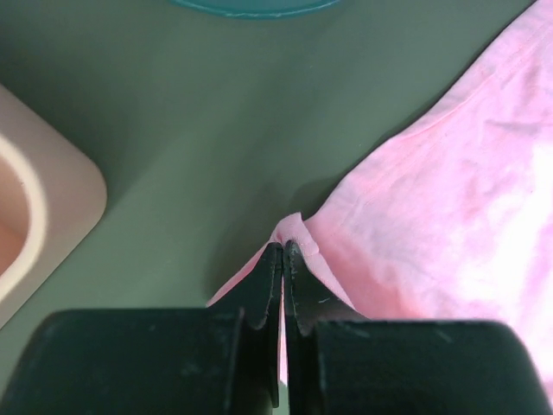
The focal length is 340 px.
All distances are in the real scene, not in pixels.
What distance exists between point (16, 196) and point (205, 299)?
0.113 m

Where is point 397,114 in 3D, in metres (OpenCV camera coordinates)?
(0.069, -0.055, 0.198)

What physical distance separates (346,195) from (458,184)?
0.072 meters

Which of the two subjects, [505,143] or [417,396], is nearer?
[417,396]

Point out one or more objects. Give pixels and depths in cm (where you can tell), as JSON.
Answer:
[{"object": "table", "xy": [173, 104], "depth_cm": 18.1}, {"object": "pink shirt", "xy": [432, 225], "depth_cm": 20.7}, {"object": "tray", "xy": [43, 216], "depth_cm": 10.1}, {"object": "basin", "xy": [251, 7]}]

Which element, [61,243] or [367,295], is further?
[367,295]

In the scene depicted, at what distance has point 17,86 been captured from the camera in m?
0.170

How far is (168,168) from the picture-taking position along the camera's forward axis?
18.5 cm

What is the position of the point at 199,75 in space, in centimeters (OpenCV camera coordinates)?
(-4.4, -7.1, 18.1)

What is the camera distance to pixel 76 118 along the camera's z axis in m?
0.176

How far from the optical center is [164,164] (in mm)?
184

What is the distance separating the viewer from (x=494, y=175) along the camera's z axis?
0.206 m

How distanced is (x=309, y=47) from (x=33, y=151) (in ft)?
0.471

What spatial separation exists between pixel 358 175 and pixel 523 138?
4.18 inches

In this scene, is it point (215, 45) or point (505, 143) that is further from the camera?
point (505, 143)

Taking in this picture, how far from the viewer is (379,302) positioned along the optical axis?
0.653ft

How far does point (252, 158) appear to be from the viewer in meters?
0.190

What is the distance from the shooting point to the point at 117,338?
0.108 feet
